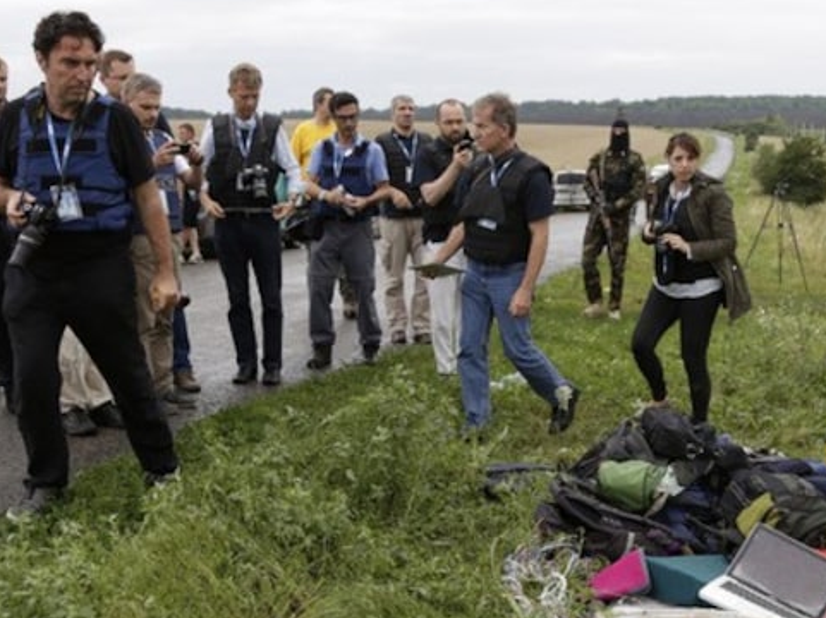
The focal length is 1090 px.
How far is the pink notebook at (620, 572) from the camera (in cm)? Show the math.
Endpoints: (590, 583), (649, 570)
Real span ≈ 23.8 cm
Apparent span = sqrt((649 - 590)^2 + (583 - 570)^2) = 60 px
Depth = focal length * real span / apparent span = 1090 * 23.8 / 60 = 432.4 cm
